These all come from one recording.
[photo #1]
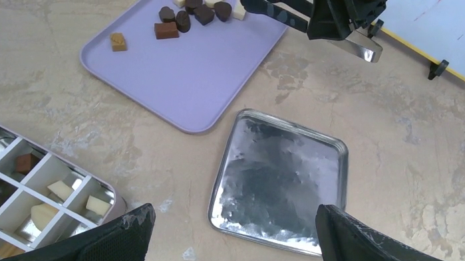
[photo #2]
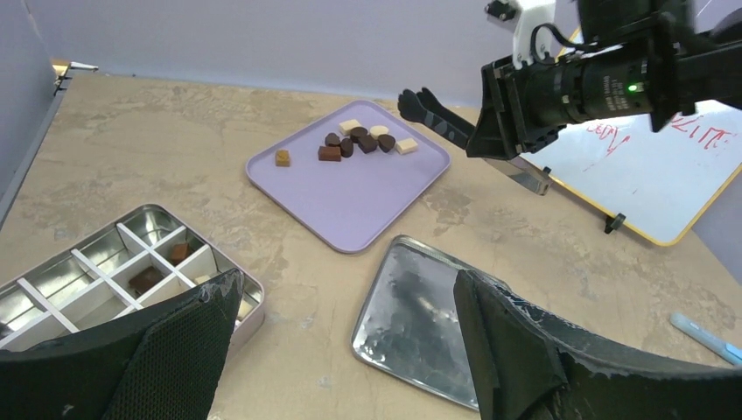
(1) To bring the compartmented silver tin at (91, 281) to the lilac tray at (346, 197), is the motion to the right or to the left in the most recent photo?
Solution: right
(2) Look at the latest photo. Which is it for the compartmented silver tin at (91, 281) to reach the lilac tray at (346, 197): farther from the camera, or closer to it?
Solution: farther
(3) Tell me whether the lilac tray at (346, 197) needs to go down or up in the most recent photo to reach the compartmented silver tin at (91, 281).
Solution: down
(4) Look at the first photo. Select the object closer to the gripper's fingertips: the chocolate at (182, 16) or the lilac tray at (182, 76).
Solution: the lilac tray
